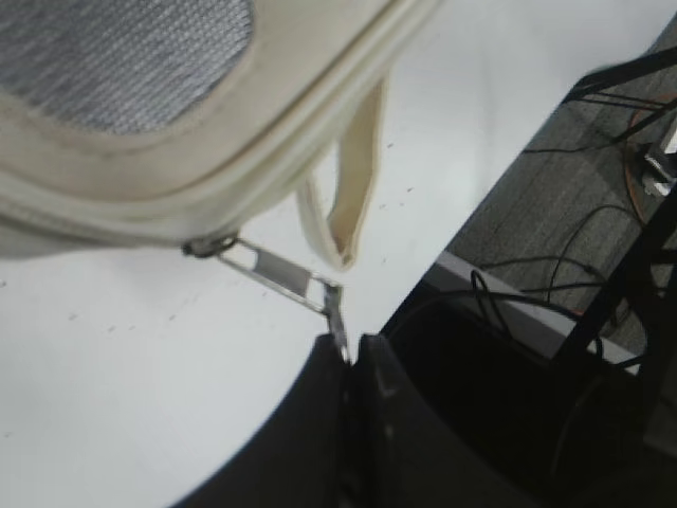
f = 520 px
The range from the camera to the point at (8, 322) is 203 mm.
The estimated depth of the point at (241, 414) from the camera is 237 mm.
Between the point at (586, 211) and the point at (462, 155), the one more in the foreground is the point at (462, 155).
